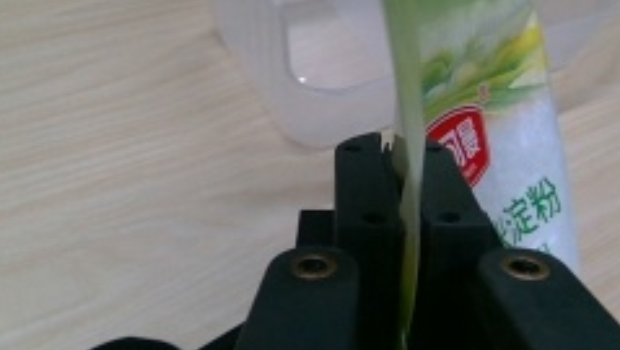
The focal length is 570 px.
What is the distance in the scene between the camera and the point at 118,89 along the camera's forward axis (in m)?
0.317

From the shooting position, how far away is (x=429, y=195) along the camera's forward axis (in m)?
0.089

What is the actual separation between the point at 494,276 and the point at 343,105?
0.202 metres

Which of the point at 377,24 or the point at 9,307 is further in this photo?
the point at 377,24

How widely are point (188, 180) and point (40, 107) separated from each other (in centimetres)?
9.1

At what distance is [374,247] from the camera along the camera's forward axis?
83 mm

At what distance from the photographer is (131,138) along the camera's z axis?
0.295 meters

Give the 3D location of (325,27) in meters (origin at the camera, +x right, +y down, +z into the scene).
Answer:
(0.011, -0.096, 0.366)

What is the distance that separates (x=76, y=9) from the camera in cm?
35.6

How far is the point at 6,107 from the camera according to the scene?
0.987 feet

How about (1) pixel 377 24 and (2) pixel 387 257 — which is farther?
(1) pixel 377 24

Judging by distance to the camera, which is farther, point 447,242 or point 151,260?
point 151,260

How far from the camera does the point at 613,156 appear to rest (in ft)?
1.044

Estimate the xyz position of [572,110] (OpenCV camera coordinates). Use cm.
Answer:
(16.4, -4.0, 34.1)

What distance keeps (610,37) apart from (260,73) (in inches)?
10.47

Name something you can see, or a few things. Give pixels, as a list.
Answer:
- clear plastic tub (291, 14)
- bag (473, 66)

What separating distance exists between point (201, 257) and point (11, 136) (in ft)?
0.391

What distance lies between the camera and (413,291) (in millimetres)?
83
